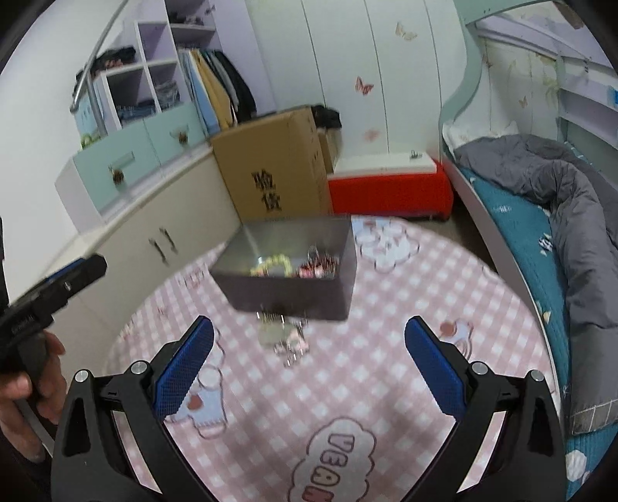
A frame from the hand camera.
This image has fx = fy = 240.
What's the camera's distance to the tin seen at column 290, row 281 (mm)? 212 mm.
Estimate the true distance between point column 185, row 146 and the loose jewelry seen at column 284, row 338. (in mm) 1121 mm.
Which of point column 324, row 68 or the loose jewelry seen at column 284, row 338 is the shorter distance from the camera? The loose jewelry seen at column 284, row 338.
